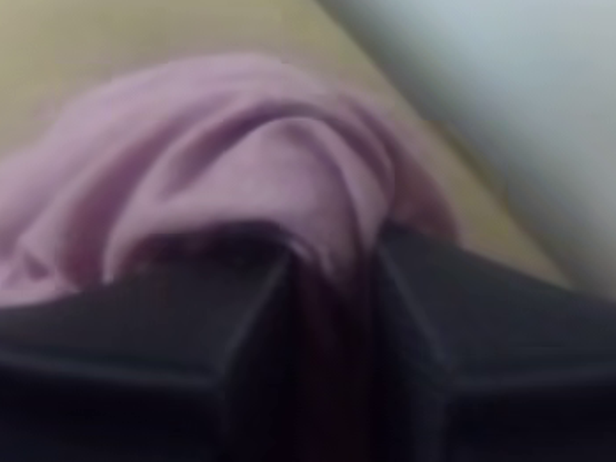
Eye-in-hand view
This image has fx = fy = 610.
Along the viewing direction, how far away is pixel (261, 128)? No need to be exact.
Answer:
4 inches
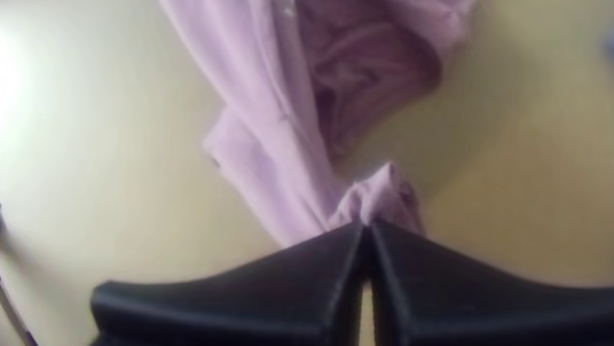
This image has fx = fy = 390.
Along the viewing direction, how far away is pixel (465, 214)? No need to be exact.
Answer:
11 inches
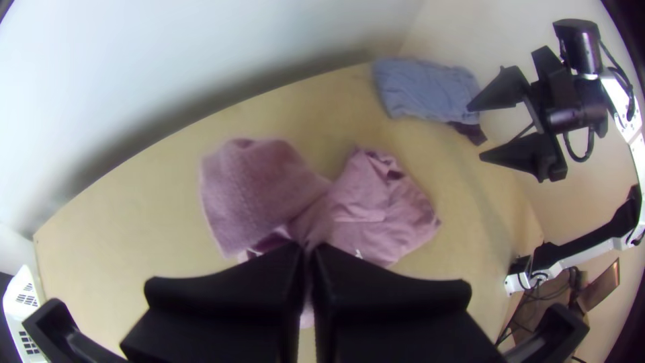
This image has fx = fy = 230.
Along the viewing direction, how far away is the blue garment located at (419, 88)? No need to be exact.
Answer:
18 inches
